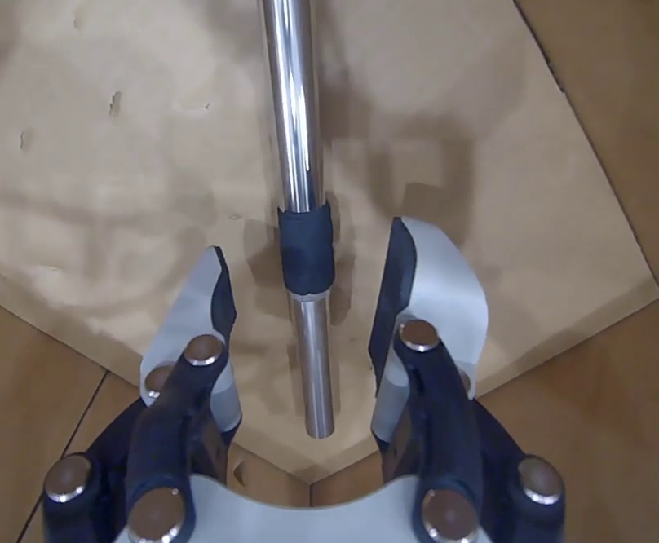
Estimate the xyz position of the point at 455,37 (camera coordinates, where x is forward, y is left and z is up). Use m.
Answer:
(0.112, -0.038, 0.069)

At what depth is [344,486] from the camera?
9.44 inches

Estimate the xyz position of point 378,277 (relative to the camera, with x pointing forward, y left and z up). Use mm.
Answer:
(165, -19, -4)

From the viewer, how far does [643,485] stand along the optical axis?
0.497 ft

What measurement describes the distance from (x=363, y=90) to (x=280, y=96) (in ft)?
0.10

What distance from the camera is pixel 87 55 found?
108mm

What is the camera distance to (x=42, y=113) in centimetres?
11.8

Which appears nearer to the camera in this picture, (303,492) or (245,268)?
(245,268)

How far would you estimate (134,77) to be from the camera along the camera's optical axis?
11.3cm

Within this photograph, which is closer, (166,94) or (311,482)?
(166,94)

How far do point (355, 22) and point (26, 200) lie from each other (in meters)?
0.13

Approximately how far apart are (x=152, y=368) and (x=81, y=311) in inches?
3.96

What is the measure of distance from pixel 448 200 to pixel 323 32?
0.242 ft

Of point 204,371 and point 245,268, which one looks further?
point 245,268

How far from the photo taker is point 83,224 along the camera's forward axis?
0.467 feet

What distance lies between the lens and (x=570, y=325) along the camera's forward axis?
18.8 centimetres

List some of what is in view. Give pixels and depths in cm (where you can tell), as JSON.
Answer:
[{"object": "shiny metal rod", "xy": [289, 44], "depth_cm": 9.7}, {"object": "black band", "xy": [303, 249]}]

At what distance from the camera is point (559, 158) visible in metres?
0.14
